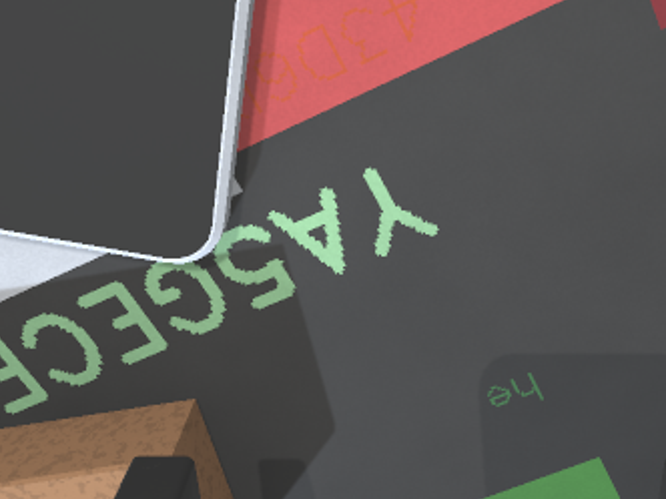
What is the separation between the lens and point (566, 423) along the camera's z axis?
184 millimetres

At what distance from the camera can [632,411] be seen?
180 millimetres

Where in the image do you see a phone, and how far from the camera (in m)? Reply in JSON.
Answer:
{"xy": [23, 41], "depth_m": 0.144}

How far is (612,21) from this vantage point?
0.14 metres

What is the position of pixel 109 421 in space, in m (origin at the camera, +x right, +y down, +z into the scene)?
(-0.051, 0.040, 0.189)

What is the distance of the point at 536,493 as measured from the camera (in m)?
0.20

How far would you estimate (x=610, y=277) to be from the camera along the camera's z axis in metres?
0.16

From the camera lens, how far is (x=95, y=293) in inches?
7.03

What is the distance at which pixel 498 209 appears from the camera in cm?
15.9

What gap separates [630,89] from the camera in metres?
0.14

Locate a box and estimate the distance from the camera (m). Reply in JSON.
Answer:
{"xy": [33, 491], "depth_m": 0.179}
